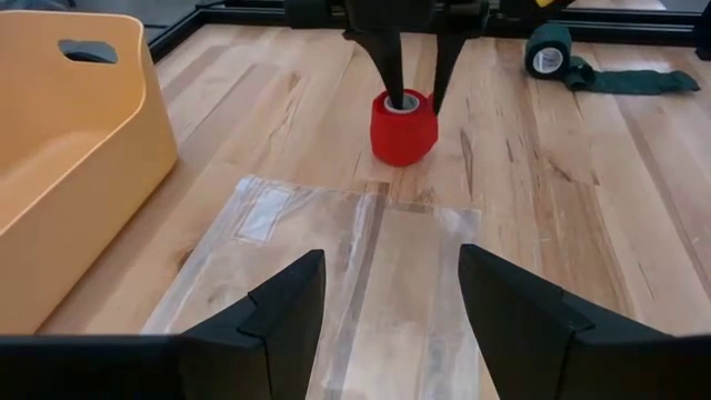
Sweeping across the image from its right edge, which of the red bandage roll or the dark green bandage would the gripper draw level with first? -> The dark green bandage
Suppose wrapping paper unrolled sideways across the frame reached the dark green bandage first and the core second. Which edge, right or left, did it start at? -> Right
If y coordinates were measured upward from the bottom edge of the photo, which of the red bandage roll or the dark green bandage would have the larger y? -> The dark green bandage
